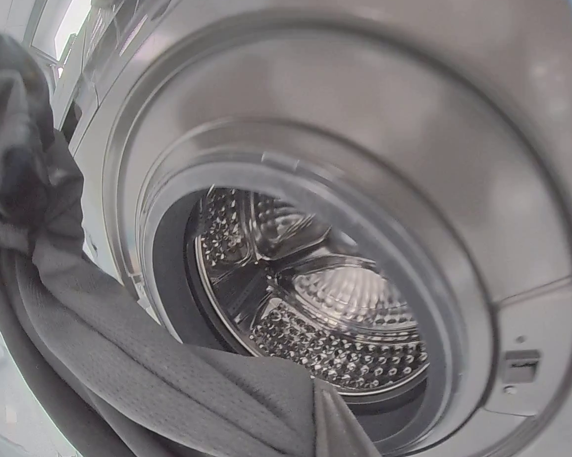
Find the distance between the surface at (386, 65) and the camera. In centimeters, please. Approximately 9.1 cm.
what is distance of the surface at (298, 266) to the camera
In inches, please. About 21.4 in from the camera.
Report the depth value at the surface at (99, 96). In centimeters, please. The camera is 19.7 cm from the surface at (99, 96).
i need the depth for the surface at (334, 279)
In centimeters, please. I'd say 51.0 cm.
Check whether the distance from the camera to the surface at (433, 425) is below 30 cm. yes
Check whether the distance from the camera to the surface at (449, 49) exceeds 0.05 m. yes
